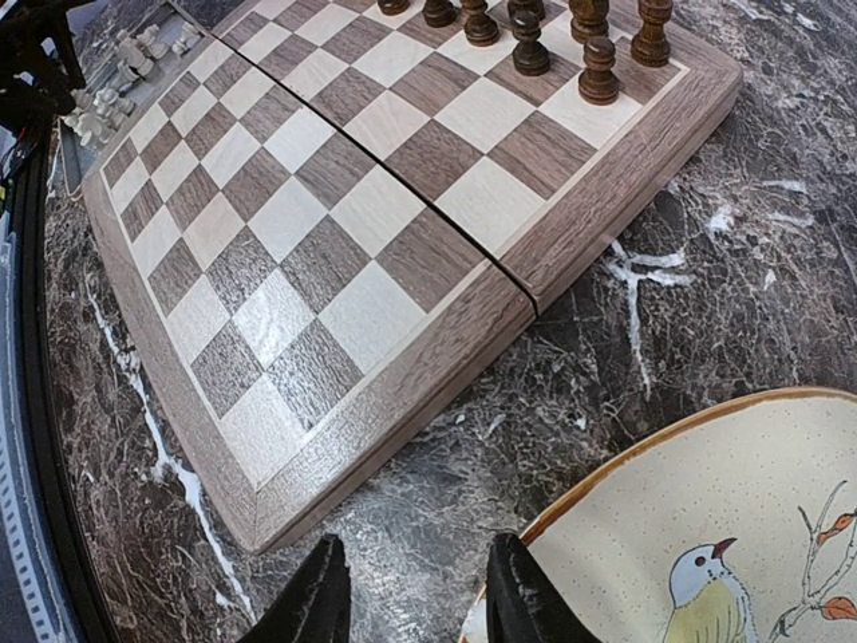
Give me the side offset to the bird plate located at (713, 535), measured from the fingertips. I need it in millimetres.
Right 99 mm.
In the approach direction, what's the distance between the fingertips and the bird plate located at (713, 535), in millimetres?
16 mm.
